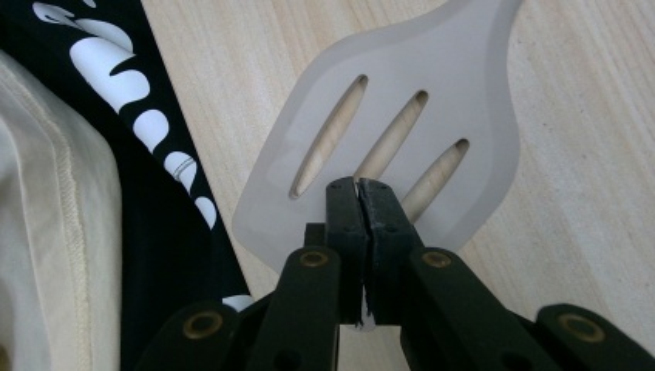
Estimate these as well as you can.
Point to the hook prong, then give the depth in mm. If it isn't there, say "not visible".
not visible
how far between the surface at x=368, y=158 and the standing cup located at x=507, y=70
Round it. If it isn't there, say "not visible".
not visible
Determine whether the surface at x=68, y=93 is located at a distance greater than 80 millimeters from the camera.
Yes.
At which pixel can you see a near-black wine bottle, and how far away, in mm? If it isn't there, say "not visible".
not visible
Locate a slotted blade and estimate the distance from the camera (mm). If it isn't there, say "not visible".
x=402, y=99, 113 millimeters
